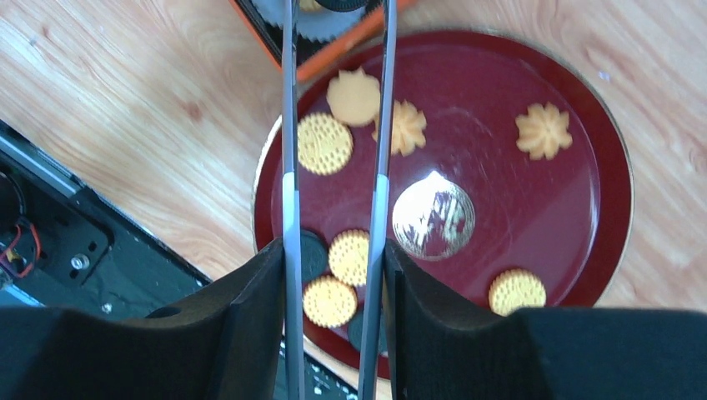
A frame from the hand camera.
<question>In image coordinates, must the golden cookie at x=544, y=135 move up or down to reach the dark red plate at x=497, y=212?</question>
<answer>Down</answer>
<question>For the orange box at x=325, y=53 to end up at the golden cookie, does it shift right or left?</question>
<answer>Right</answer>
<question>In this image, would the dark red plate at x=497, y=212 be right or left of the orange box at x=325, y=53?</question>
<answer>Right</answer>
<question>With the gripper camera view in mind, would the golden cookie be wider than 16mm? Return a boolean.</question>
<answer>True</answer>
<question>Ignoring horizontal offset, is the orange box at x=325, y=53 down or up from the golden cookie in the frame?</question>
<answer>Up</answer>
